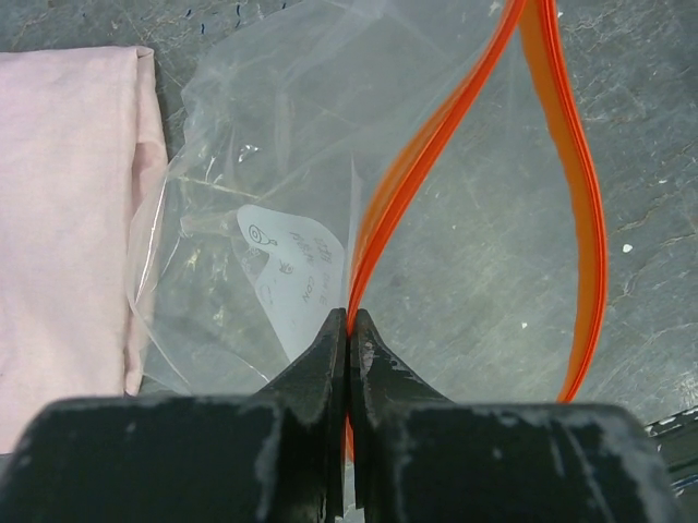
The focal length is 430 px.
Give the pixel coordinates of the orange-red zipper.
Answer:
(436, 142)

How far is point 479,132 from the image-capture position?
308 millimetres

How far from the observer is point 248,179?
30.9cm

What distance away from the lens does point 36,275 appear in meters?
0.29

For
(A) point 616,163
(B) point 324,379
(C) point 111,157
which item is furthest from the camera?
(A) point 616,163

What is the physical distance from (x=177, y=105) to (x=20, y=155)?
0.10 m

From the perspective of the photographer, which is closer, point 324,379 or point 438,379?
point 324,379

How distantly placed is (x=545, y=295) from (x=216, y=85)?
290 mm

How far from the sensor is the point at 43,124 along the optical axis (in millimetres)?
272

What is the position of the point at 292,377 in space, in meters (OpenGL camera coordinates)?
(-0.013, -0.024, -0.087)

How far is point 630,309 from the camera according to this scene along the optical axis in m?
0.33

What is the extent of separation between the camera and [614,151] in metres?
0.31

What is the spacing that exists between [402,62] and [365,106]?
40 millimetres

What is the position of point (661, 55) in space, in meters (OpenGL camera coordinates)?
(0.219, 0.148, -0.302)

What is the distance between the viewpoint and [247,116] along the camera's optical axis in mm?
302

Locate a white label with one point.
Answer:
(292, 262)

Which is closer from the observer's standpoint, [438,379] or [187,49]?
[187,49]

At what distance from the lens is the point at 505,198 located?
316 millimetres

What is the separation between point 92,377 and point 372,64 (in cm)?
30.6
